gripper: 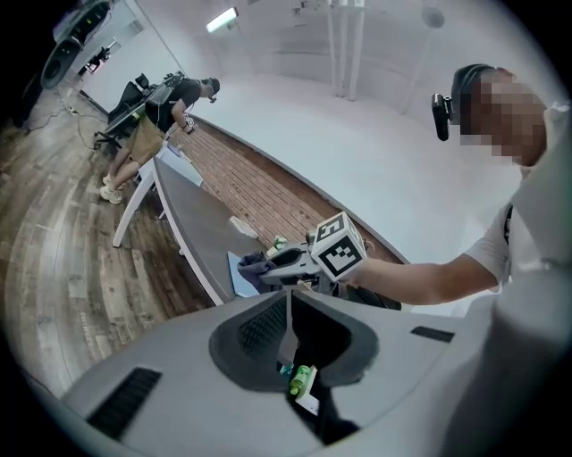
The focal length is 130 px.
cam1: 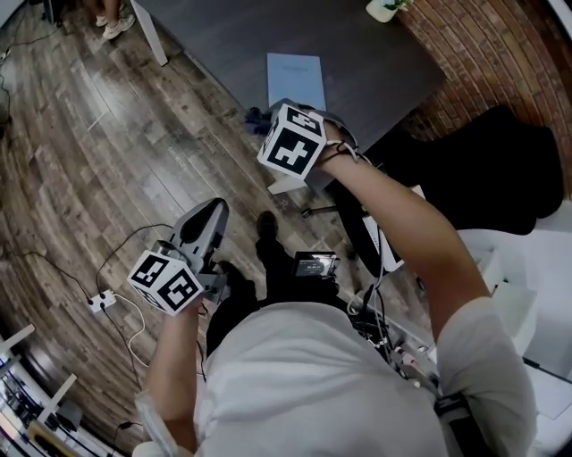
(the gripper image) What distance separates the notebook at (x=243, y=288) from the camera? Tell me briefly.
About 0.38 metres from the camera.
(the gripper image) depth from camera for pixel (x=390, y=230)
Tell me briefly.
Maybe 0.87 metres.
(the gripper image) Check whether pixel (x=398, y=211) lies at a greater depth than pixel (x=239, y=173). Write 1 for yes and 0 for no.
0
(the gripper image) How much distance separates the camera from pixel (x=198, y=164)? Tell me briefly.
Pixel (x=198, y=164) sits about 1.64 metres away.
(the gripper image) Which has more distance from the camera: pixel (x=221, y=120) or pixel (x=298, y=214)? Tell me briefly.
I think pixel (x=221, y=120).
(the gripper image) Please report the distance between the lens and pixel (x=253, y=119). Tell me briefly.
About 1.47 metres.
